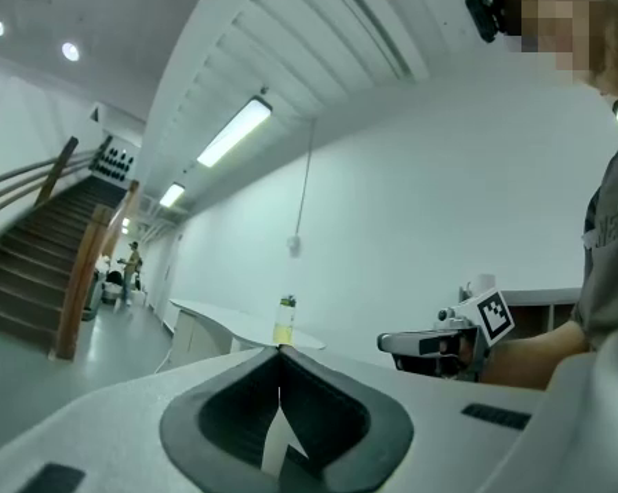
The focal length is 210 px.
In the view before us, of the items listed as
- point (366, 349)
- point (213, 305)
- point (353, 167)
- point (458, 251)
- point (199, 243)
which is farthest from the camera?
point (199, 243)

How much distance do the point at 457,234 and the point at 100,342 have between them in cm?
305.9

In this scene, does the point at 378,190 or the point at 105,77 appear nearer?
the point at 378,190

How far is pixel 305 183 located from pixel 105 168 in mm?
7521

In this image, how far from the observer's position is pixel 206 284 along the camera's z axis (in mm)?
2288

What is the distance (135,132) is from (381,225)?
785.7 cm

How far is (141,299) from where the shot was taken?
4.278 m

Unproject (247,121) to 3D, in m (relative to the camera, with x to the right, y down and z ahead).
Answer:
(-0.473, -1.034, 1.501)

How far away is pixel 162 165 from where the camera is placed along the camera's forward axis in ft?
9.150

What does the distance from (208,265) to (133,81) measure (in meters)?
5.946

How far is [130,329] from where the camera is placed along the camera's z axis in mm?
2183

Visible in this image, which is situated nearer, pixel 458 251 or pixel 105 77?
pixel 458 251

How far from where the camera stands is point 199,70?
132.3 centimetres

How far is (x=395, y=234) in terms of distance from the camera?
1.048 metres

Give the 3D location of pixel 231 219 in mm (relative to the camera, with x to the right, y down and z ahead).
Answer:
(-932, -328, 2377)

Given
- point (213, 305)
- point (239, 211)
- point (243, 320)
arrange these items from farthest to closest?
point (239, 211) → point (213, 305) → point (243, 320)

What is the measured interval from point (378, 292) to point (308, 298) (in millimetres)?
439

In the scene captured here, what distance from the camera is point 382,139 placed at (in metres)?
1.263

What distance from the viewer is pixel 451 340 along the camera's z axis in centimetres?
24.9

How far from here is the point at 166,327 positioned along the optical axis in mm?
2897

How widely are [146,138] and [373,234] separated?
2.679 m

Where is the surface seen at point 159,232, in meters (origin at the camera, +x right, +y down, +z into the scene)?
(-4.029, -0.389, 4.737)

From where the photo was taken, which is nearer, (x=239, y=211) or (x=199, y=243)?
(x=239, y=211)
